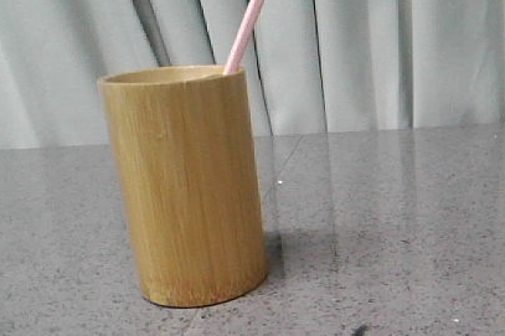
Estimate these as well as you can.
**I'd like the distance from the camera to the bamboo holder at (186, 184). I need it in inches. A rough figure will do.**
about 13 inches

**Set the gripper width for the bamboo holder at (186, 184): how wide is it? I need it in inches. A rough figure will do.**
about 3 inches

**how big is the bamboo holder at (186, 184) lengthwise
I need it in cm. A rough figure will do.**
about 15 centimeters

